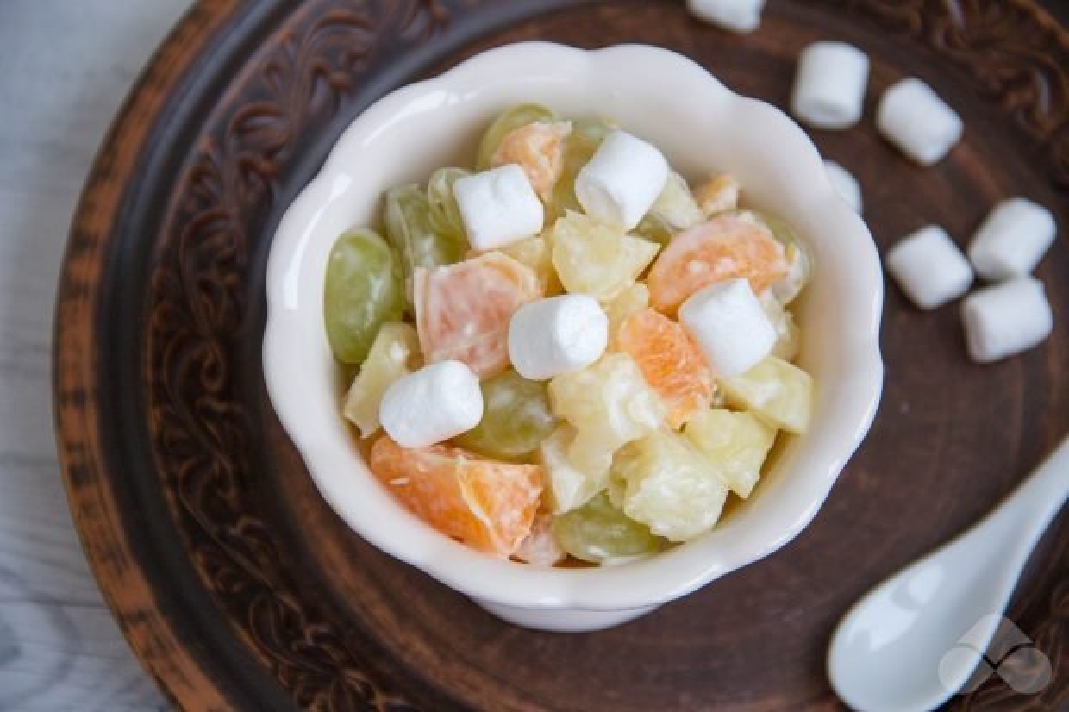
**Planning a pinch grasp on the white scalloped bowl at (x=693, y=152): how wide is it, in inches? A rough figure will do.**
Roughly 5 inches.

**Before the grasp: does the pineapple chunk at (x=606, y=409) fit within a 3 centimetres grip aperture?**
yes

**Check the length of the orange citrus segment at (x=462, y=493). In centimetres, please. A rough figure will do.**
3 centimetres end to end.

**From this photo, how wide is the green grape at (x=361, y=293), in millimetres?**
15 millimetres

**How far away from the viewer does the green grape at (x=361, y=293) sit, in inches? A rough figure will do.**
I'd estimate 14 inches.

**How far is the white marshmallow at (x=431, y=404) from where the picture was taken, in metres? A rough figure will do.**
The camera is 0.34 metres from the white marshmallow at (x=431, y=404).

